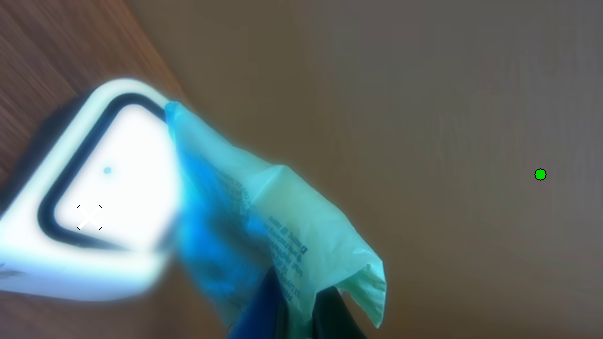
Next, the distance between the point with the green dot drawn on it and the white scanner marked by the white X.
approx 0.331 m
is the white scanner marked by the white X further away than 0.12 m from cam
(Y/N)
Y.
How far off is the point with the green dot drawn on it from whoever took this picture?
The point with the green dot drawn on it sits about 0.258 m away.
